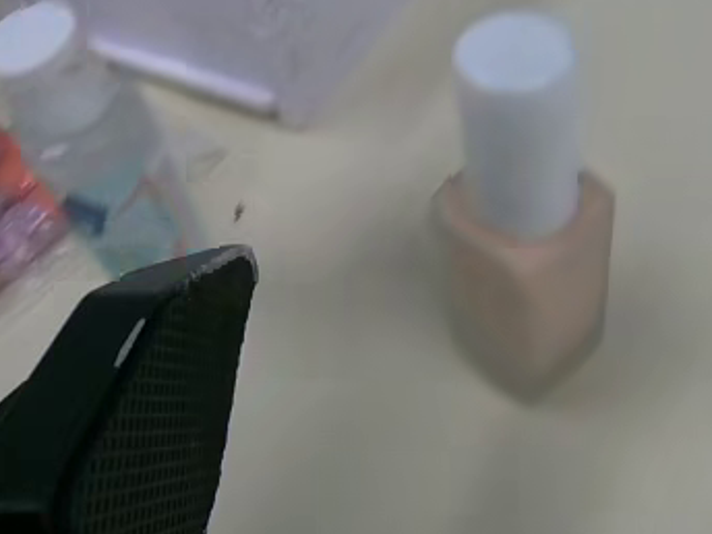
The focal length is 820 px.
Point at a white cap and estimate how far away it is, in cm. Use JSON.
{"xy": [514, 58], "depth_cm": 15.5}
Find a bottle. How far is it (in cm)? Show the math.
Position in the image: (85, 127)
Endpoints: (36, 170), (148, 108)
Size in pixels = √((148 − 36)² + (170 − 108)²) = 128 px
Actual size ≈ 3.0 cm
Depth = focal length × actual size ÷ size in pixels = 820 × 3.0 ÷ 128 = 19.2 cm
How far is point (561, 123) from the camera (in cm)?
16.2
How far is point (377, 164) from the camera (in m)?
0.28
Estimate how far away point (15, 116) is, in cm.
18.4
